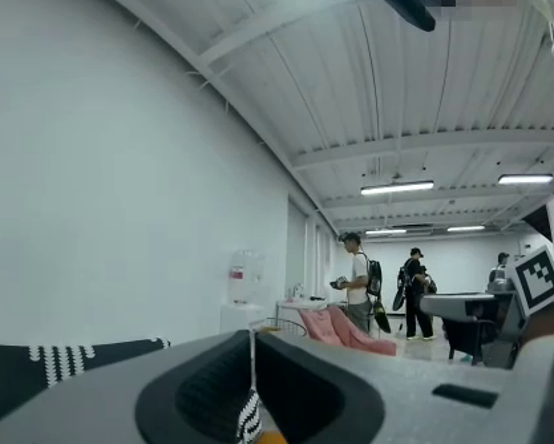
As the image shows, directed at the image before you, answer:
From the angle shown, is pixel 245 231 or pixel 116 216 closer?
pixel 116 216

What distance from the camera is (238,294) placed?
158.7 centimetres

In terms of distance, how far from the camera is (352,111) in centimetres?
214.5

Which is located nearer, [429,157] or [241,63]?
[241,63]

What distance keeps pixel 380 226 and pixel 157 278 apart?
5.288 meters

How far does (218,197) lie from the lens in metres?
1.727

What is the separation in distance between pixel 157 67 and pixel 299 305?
9.474 ft

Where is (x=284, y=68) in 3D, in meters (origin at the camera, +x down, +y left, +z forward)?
(-1.447, -0.106, 1.651)

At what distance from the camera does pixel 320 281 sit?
4.470 meters

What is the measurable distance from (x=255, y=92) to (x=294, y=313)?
8.570ft

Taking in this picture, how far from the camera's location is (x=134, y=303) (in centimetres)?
91.8

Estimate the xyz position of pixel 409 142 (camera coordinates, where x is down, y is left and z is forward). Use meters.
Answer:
(-1.053, -1.777, 2.377)

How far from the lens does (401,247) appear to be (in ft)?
17.569

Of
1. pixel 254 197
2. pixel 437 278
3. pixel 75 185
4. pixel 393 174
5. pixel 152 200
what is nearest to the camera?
pixel 75 185

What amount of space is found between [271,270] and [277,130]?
1823mm

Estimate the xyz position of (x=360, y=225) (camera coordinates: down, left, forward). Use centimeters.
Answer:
(7.5, -222.1, 518.4)

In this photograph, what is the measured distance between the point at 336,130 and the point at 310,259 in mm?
2756

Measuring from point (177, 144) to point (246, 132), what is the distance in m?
1.146

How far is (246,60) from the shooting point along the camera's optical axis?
1.542m

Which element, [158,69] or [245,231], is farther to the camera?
[245,231]

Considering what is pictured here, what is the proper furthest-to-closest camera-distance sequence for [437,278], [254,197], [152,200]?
1. [437,278]
2. [254,197]
3. [152,200]

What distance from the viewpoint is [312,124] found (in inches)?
94.58

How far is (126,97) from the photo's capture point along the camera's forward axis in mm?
967
